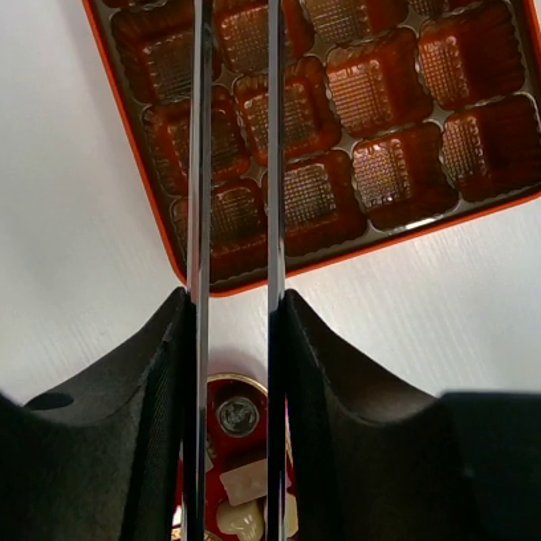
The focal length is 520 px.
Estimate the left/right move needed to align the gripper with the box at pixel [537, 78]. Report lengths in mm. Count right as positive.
+131

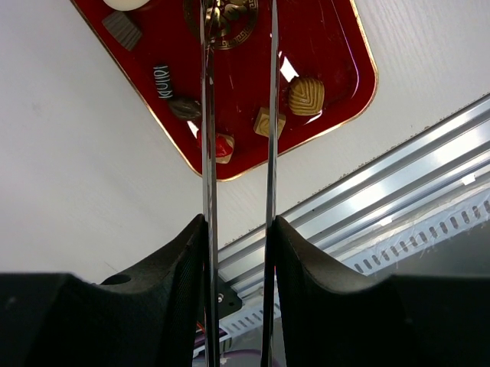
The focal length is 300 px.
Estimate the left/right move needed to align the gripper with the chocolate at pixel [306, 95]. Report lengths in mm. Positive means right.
+52

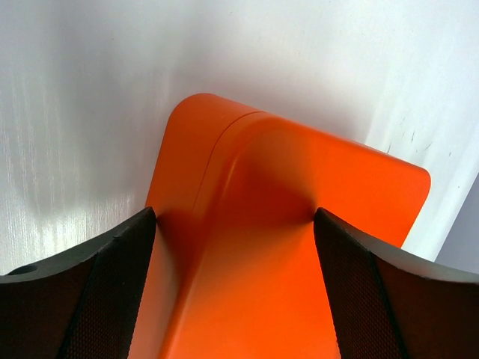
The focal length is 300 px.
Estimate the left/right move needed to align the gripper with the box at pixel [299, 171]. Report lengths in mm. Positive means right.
+29

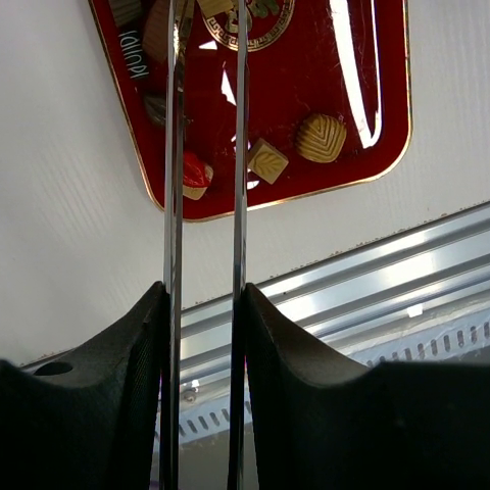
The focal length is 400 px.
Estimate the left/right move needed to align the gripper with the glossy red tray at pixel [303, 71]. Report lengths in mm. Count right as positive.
+60

